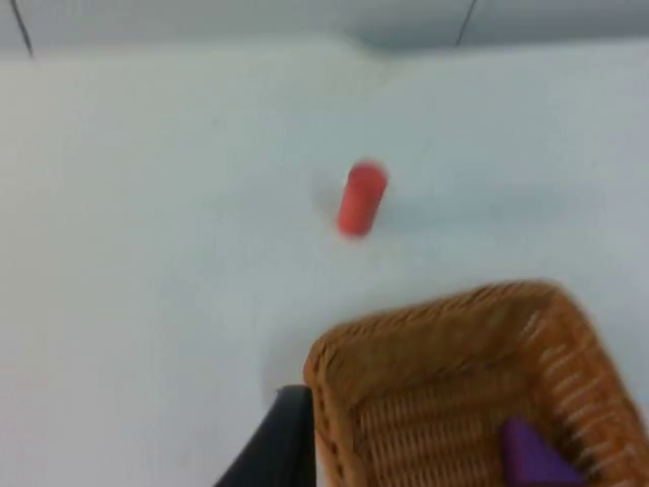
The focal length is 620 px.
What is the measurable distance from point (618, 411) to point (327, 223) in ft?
0.819

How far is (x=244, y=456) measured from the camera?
0.393 feet

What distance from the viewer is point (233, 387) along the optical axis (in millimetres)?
437

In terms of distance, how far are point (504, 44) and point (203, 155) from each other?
1.190 feet

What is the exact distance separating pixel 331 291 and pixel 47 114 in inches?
11.18

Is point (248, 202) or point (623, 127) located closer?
point (248, 202)

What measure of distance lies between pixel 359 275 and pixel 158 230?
16.2 centimetres

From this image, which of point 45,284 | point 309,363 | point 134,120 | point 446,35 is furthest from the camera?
point 446,35

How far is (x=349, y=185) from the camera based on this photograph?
18.61 inches

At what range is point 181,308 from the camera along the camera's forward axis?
1.510ft

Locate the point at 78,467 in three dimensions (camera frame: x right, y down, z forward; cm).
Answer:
(-16.0, 13.6, 40.1)

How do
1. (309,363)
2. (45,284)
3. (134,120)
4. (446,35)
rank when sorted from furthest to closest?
(446,35), (134,120), (45,284), (309,363)

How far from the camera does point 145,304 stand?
1.503ft

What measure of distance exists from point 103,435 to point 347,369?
0.543 ft

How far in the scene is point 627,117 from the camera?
609 mm

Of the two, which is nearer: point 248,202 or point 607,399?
point 607,399

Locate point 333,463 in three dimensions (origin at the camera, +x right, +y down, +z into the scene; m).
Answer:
(0.003, 0.121, 0.363)

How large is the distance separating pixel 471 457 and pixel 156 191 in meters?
0.313

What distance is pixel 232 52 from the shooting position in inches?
23.18

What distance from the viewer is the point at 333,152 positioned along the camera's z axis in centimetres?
54.7

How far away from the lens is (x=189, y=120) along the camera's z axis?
54.4cm

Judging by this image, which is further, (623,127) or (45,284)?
(623,127)

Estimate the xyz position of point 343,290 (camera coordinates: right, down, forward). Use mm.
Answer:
(12, 28, 483)
